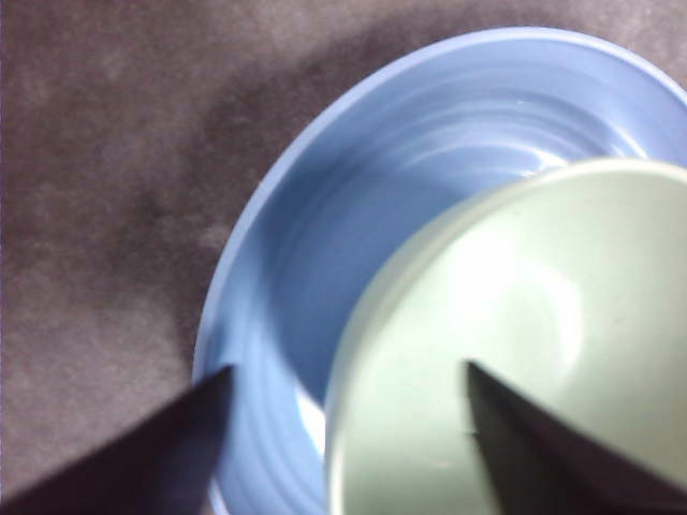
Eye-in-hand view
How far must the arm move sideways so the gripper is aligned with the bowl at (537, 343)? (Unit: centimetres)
right: 6 centimetres

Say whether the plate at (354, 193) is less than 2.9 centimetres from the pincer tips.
no

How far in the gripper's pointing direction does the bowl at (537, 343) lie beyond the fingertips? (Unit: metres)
0.04 metres

